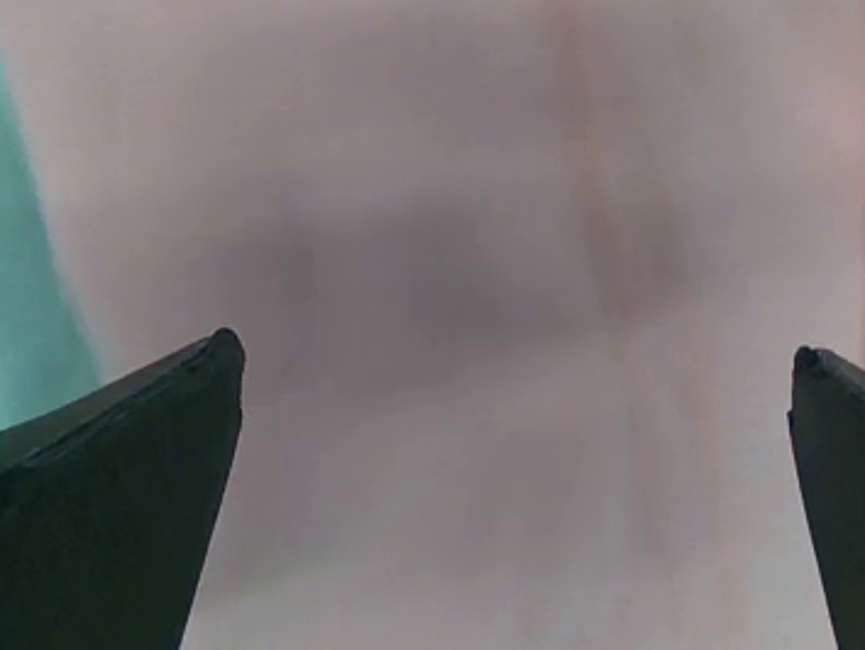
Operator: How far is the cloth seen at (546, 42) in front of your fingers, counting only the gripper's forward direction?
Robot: 3.5 in
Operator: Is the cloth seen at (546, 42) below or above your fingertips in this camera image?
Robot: above
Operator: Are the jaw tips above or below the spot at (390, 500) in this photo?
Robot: above
